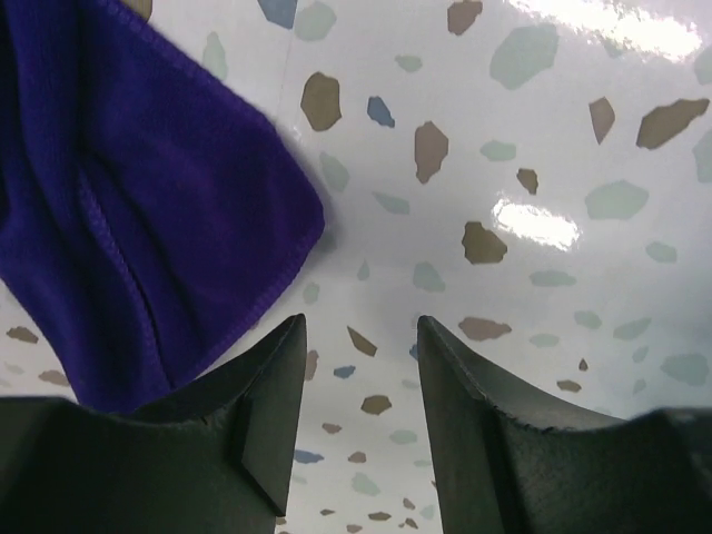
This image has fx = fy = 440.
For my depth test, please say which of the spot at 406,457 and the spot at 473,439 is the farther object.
the spot at 406,457
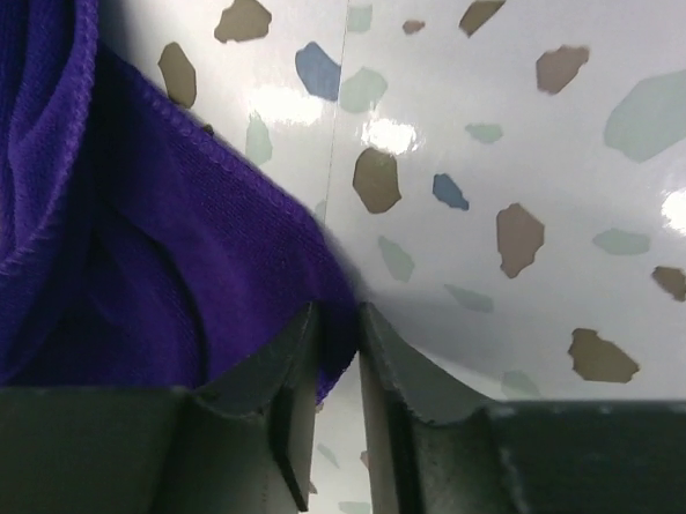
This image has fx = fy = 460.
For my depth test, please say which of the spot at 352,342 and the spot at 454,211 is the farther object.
the spot at 352,342
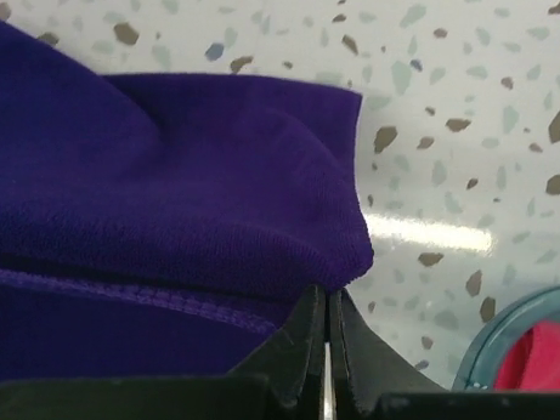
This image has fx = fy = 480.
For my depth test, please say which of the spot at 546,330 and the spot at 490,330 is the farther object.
the spot at 546,330
